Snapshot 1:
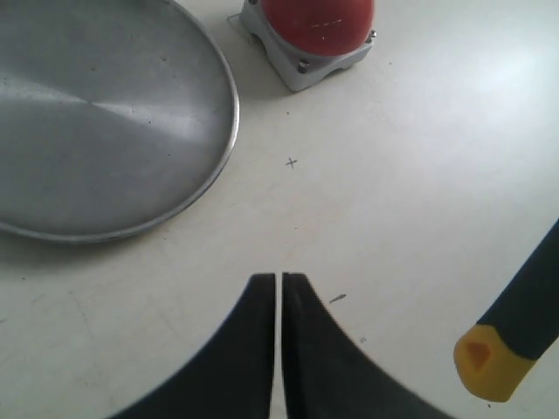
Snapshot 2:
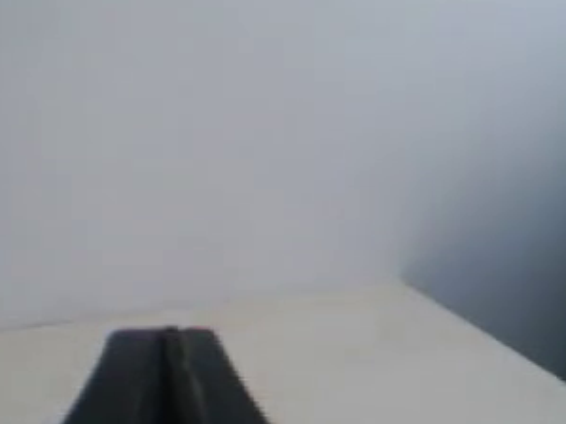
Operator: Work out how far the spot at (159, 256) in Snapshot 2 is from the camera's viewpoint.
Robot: Around 79.7 cm.
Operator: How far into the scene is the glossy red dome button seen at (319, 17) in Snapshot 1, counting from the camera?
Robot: Around 30.9 cm.
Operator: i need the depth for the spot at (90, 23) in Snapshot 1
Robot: Around 31.3 cm.
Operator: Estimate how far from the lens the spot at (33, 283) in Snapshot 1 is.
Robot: Around 25.1 cm.
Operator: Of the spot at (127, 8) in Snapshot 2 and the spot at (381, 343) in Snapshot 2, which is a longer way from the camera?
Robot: The spot at (381, 343) in Snapshot 2.
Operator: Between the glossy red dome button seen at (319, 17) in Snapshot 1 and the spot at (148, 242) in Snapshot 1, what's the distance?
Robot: Around 19.5 cm.
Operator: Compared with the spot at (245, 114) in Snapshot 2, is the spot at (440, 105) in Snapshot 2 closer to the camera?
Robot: Nope.
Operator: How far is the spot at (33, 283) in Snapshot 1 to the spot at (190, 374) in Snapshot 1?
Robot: Around 22.2 cm.
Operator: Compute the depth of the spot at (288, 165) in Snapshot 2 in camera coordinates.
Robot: Around 83.3 cm.
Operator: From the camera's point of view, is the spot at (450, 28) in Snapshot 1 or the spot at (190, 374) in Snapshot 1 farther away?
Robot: The spot at (450, 28) in Snapshot 1.
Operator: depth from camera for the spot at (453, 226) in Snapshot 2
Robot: Around 101.5 cm.
